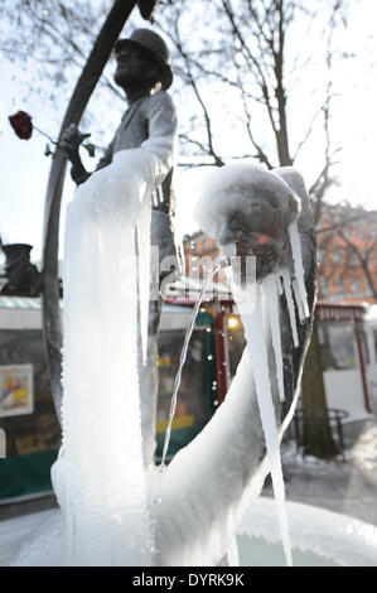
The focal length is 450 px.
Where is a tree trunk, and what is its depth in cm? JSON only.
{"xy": [315, 405], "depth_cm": 500.0}
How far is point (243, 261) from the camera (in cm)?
102.4
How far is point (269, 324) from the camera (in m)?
1.144
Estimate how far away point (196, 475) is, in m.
1.065
